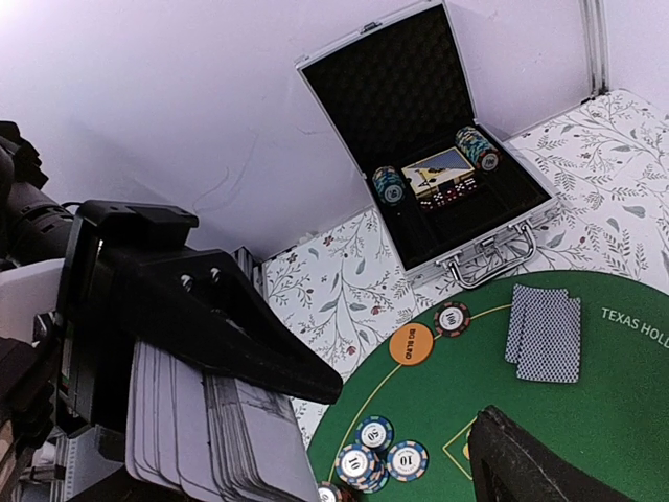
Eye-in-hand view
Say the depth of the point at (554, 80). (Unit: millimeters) ~487mm
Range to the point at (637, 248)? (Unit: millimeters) ~298mm
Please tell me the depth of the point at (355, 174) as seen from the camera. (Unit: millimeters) ~566mm
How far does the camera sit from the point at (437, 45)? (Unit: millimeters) ~397mm
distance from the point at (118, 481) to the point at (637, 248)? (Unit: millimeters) ~454mm
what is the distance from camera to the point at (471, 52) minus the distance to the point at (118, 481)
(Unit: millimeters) ~394mm
